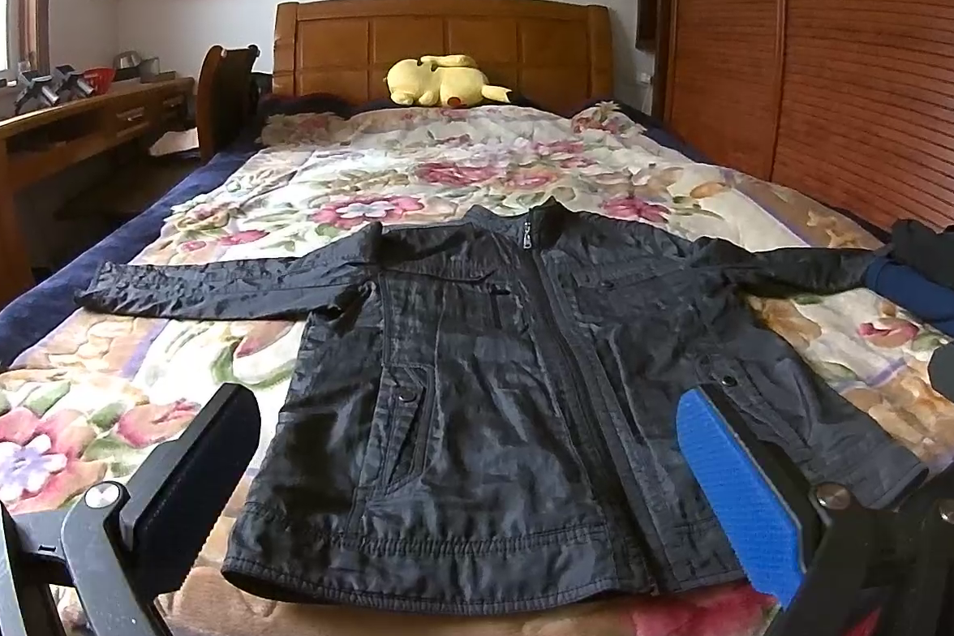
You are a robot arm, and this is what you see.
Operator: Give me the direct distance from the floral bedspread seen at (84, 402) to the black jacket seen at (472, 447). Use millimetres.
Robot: 361 mm.
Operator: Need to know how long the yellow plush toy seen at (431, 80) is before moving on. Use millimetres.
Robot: 356 mm.
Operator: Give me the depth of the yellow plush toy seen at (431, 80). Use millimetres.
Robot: 1720 mm.
